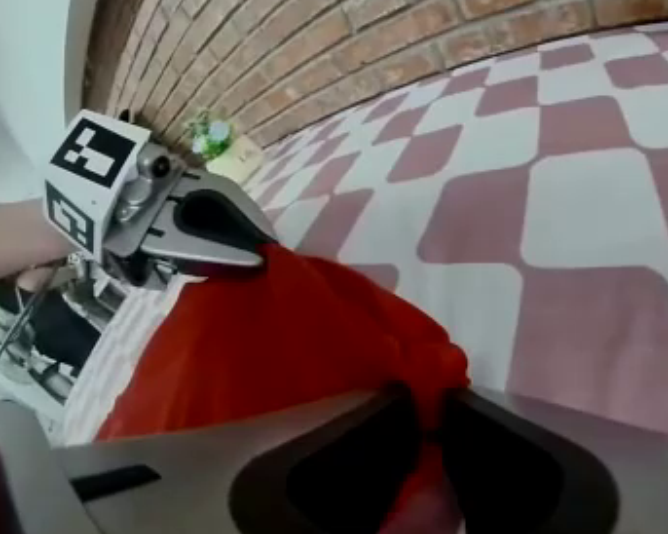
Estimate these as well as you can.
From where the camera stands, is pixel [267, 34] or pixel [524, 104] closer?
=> Pixel [524, 104], it seems.
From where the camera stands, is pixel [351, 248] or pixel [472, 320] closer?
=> Pixel [472, 320], it seems.
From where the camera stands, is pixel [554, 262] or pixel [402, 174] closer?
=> Pixel [554, 262], it seems.
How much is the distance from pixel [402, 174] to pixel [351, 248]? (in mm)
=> 88 mm or so.
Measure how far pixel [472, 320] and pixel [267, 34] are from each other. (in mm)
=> It comes to 657 mm.
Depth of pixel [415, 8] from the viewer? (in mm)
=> Pixel [415, 8] sits about 341 mm away.
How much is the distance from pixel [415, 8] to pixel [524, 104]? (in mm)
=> Straight line: 285 mm.
